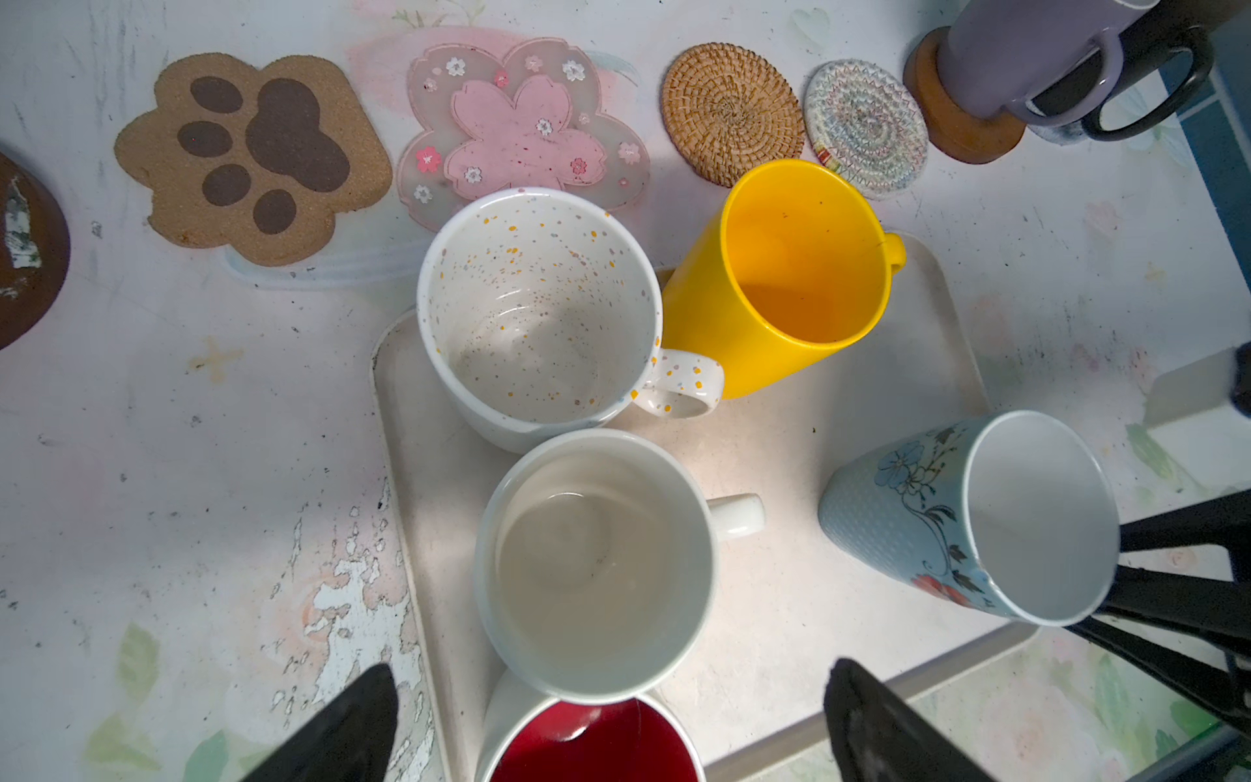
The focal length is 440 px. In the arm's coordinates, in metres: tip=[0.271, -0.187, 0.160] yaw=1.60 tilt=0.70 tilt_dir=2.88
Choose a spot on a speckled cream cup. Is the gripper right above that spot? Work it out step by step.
Speckled cream cup: at (540, 305)
Going straight down, the gripper lands at: (550, 570)
Offset right in the picture ≈ -0.010 m
Offset up in the picture ≈ 0.136 m
Picture right, in the arm's axes = (cos(yaw), sin(yaw)) = (cos(1.60), sin(1.60)) = (-0.029, 1.000)
Picture up, in the arm's axes = (-sin(yaw), cos(yaw)) = (-1.000, -0.029)
Move = offset right × picture right + offset up × picture up = -0.010 × (-0.029, 1.000) + 0.136 × (-1.000, -0.029) = (-0.136, -0.014) m
Goal = tip + move = (0.271, -0.187) + (-0.136, -0.014) = (0.135, -0.201) m
Length of the move = √((-0.136)² + (-0.014)²) = 0.137 m
Lined up (within 0.02 m)? 0.137 ≥ 0.02, so no
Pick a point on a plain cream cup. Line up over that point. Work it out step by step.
Plain cream cup: at (597, 562)
Going straight down, the gripper lands at: (550, 570)
Offset right in the picture ≈ 0.024 m
Offset up in the picture ≈ 0.003 m
Picture right, in the arm's axes = (cos(yaw), sin(yaw)) = (cos(1.60), sin(1.60)) = (-0.029, 1.000)
Picture up, in the arm's axes = (-sin(yaw), cos(yaw)) = (-1.000, -0.029)
Move = offset right × picture right + offset up × picture up = 0.024 × (-0.029, 1.000) + 0.003 × (-1.000, -0.029) = (-0.004, 0.024) m
Goal = tip + move = (0.271, -0.187) + (-0.004, 0.024) = (0.267, -0.163) m
Length of the move = √((-0.004)² + 0.024²) = 0.024 m
Lined up to begin with (within 0.02 m)? 0.024 ≥ 0.02, so no
